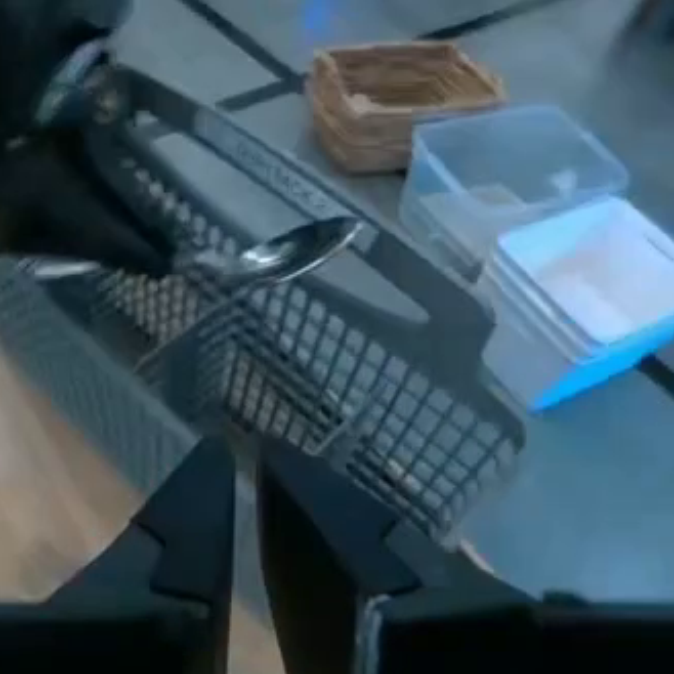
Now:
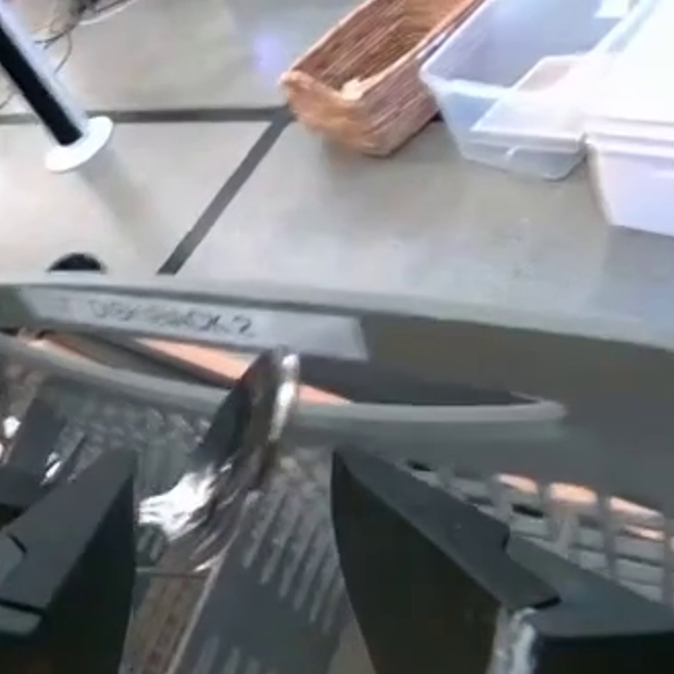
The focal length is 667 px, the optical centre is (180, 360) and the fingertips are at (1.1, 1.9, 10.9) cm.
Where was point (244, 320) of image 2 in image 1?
[322, 201]
